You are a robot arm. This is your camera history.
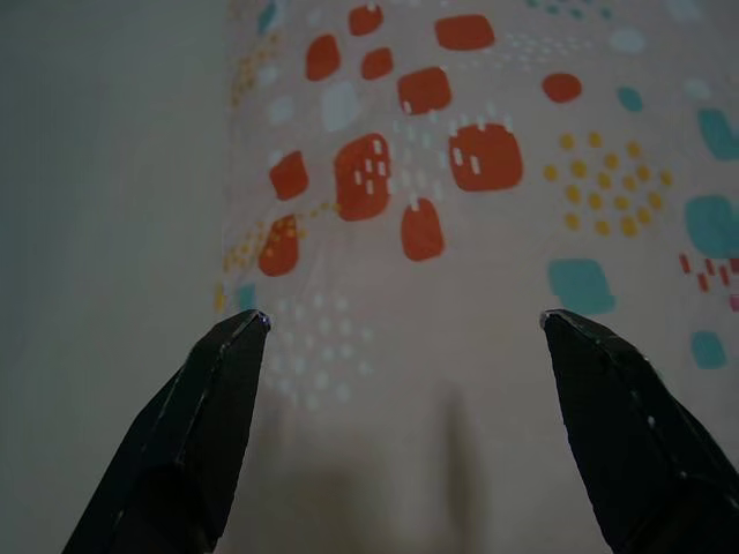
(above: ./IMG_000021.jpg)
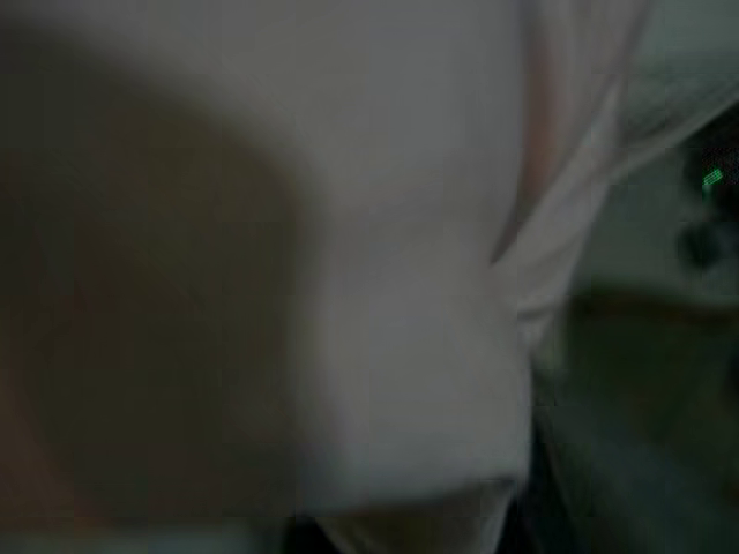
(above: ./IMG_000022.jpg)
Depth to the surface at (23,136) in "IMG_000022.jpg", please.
0.067 m.
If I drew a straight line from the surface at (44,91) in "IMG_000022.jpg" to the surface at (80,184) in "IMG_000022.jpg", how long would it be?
0.015 m.
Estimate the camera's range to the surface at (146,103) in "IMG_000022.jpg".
0.070 m.
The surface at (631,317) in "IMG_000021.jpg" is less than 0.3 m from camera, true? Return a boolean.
True
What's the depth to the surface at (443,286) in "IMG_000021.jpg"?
0.214 m.
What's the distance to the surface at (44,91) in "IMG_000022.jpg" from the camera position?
0.068 m.
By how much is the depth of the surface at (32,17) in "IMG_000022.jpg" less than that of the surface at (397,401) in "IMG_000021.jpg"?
0.139 m.
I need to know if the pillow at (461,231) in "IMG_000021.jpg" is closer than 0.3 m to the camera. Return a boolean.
True
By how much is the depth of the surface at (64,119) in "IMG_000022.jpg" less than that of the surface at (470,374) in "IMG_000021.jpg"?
0.135 m.
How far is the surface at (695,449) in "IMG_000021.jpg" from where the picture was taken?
0.066 m.
